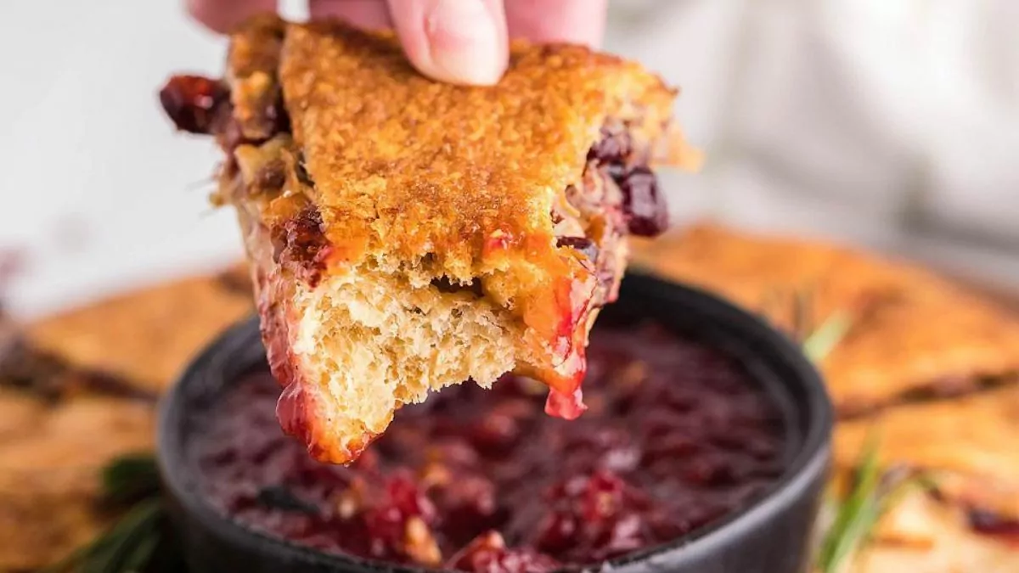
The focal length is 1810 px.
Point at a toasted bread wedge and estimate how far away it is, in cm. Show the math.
Position in the image: (426, 213)
Endpoints: (222, 201), (662, 205)
Size in the image = √((662 − 222)² + (205 − 201)²) = 440 px
True size ≈ 6.0 cm
Depth = focal length × true size ÷ size in the image = 1810 × 6.0 ÷ 440 = 24.7 cm
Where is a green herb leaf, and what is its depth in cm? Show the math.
Position in the image: (864, 508)
Endpoints: (822, 572), (887, 472)
Size in the image = √((887 − 822)² + (572 − 472)²) = 119 px
True size ≈ 2.3 cm
Depth = focal length × true size ÷ size in the image = 1810 × 2.3 ÷ 119 = 35.0 cm
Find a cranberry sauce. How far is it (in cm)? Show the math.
Position in the image: (513, 464)
Endpoints: (207, 492), (781, 435)
Size in the image = √((781 − 207)² + (492 − 435)²) = 577 px
True size ≈ 9.9 cm
Depth = focal length × true size ÷ size in the image = 1810 × 9.9 ÷ 577 = 31.1 cm
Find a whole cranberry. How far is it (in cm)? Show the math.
Position in the image: (643, 203)
Endpoints: (633, 167), (652, 236)
Size in the image = √((652 − 633)² + (236 − 167)²) = 72 px
True size ≈ 1.1 cm
Depth = focal length × true size ÷ size in the image = 1810 × 1.1 ÷ 72 = 27.7 cm
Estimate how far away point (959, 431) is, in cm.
37.9
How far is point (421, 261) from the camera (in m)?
0.234
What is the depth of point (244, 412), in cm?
33.2
